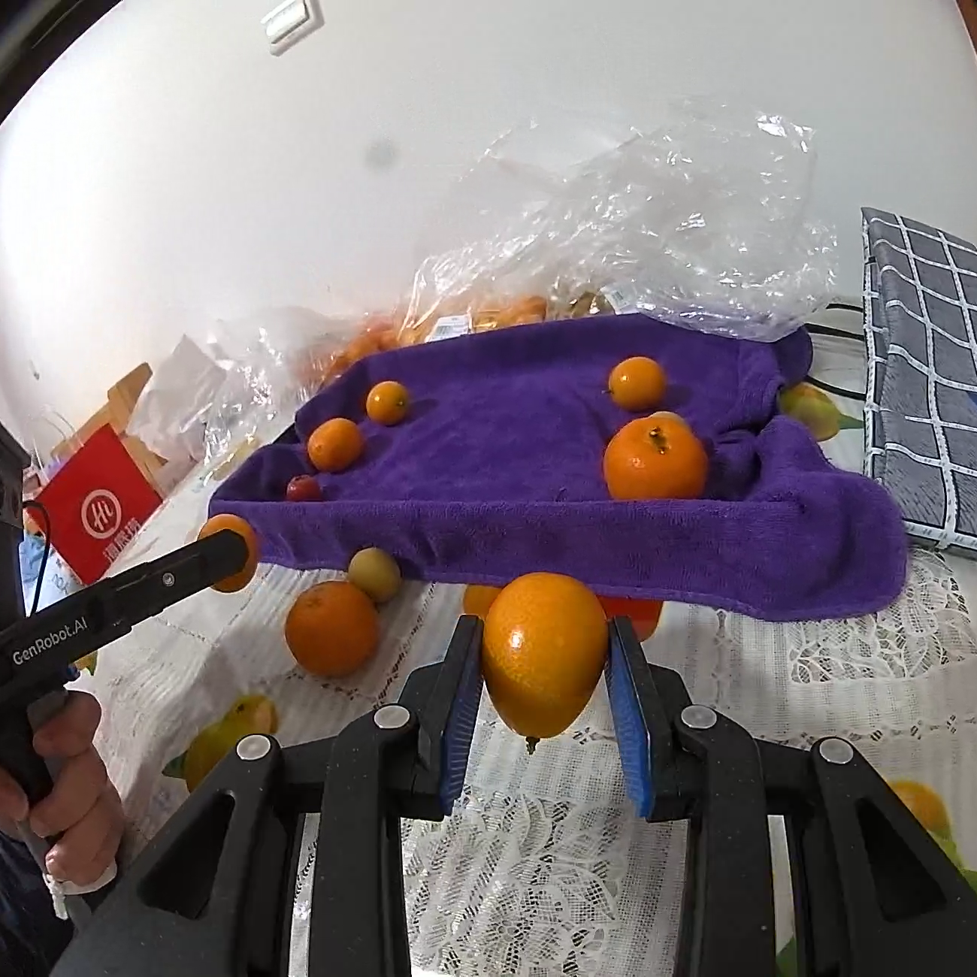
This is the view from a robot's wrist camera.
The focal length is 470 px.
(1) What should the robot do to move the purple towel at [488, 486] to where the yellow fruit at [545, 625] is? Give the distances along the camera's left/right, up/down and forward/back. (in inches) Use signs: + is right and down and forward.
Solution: 1.2, 1.6, -5.4
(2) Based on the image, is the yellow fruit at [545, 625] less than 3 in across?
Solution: Yes
